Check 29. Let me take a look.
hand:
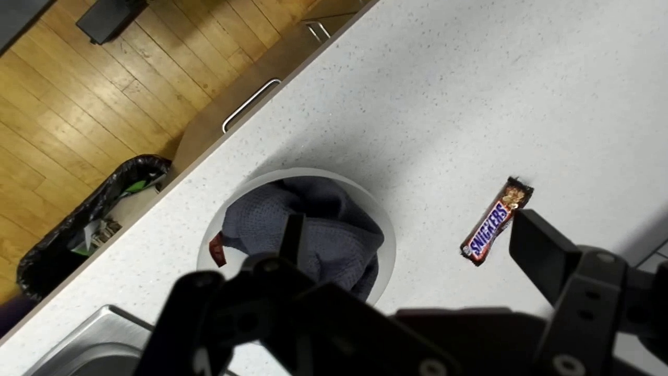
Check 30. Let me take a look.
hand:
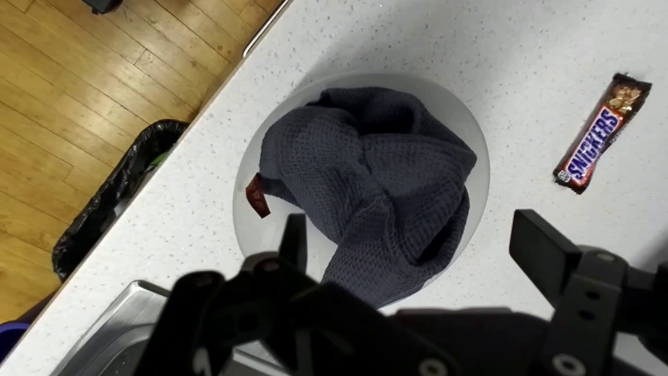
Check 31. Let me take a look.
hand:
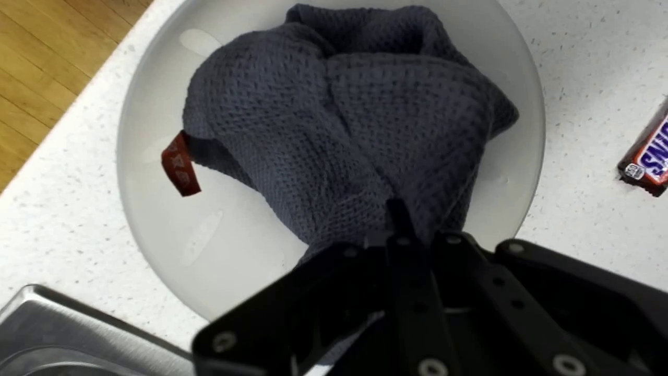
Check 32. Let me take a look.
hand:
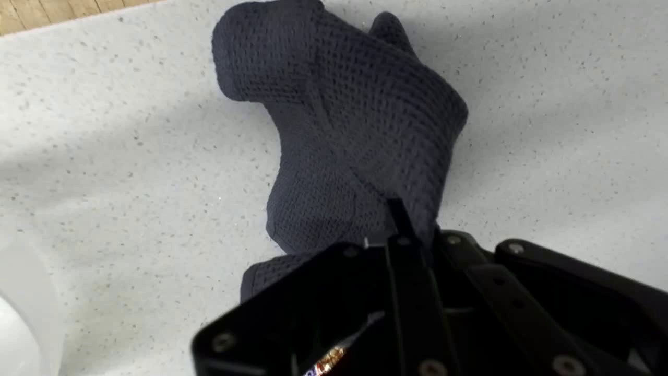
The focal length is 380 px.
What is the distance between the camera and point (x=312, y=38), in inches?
Around 6.8 inches.
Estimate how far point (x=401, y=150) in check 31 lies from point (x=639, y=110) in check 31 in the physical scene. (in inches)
approx 10.2 inches
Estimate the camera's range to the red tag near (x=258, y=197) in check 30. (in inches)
Estimated at 11.6 inches.
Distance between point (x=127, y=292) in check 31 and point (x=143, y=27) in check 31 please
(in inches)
I get 7.1 inches.
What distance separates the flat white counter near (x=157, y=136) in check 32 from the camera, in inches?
I'd say 10.1 inches.
